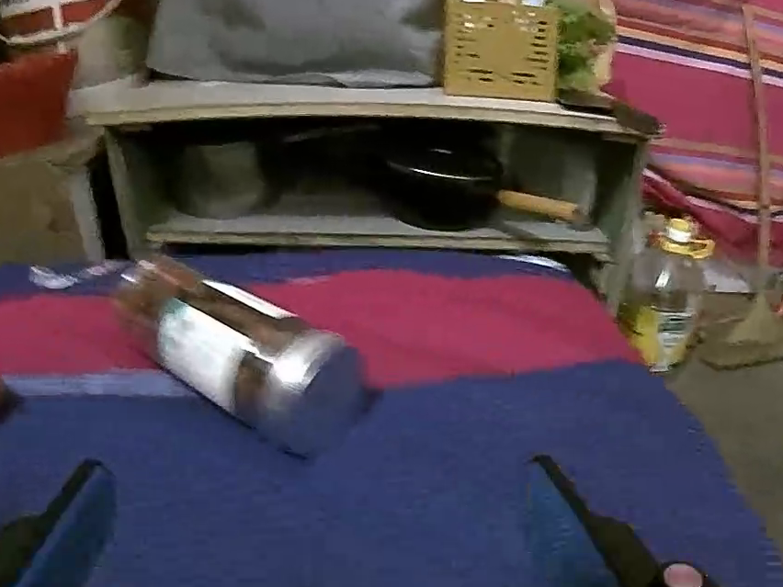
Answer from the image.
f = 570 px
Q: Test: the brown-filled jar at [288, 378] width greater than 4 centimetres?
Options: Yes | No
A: Yes
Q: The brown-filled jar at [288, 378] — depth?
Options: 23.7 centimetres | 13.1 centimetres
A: 23.7 centimetres
